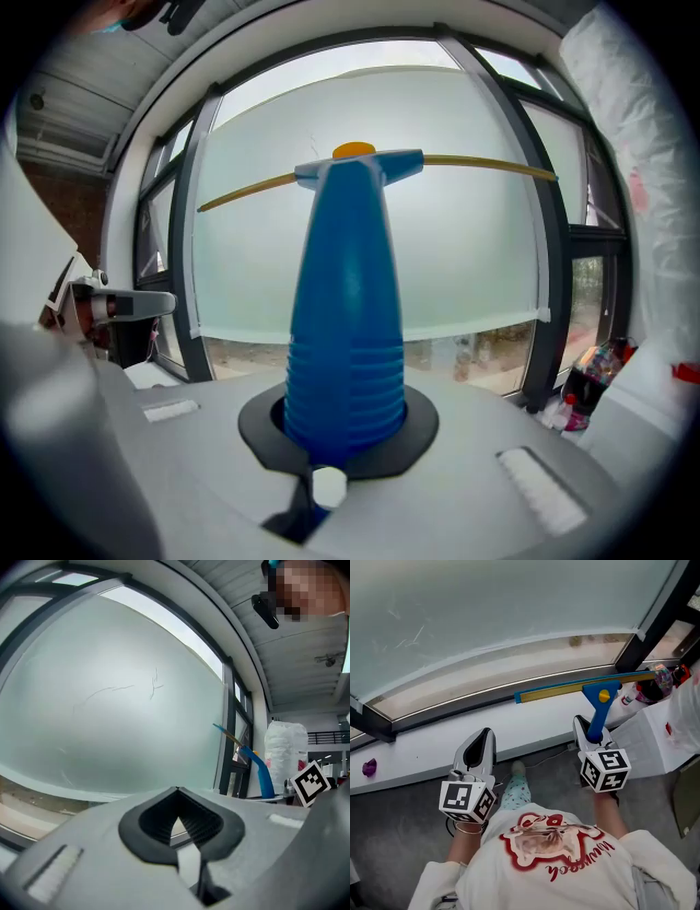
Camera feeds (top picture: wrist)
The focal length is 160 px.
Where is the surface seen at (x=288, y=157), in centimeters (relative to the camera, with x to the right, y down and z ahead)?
(-24.5, -49.4, 57.7)

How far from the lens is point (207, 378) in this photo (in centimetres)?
69.0

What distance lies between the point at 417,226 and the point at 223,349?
1110 mm

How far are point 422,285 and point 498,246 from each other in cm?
31.2

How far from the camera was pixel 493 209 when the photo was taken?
0.445 metres

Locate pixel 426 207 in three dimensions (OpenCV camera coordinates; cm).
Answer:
(26.2, -22.8, 49.3)

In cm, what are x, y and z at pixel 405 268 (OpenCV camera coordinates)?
(18.5, -2.5, 51.6)

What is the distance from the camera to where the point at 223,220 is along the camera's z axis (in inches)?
25.58

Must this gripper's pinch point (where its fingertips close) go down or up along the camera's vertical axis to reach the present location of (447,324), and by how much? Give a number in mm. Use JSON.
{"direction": "down", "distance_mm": 108}

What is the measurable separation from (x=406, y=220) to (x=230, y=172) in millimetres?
853

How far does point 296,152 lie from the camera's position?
56.9 centimetres

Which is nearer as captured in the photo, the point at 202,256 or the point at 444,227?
the point at 444,227

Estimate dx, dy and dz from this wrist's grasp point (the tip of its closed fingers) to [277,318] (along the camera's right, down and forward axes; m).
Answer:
(-0.268, 0.109, 0.503)

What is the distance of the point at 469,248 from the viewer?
0.472 meters

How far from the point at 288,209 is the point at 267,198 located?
0.120 m

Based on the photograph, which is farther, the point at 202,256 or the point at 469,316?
the point at 202,256

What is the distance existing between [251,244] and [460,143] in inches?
35.96

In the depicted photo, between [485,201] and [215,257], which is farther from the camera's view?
[215,257]

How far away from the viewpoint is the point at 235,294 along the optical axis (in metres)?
0.649

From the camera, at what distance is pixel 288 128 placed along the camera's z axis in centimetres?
57.4

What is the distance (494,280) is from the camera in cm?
45.8

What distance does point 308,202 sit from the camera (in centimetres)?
56.7

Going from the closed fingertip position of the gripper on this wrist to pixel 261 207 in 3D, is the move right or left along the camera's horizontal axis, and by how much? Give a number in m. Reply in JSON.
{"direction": "left", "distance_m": 0.343}

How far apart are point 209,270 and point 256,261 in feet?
1.057

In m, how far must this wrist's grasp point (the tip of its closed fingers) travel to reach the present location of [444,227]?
0.542
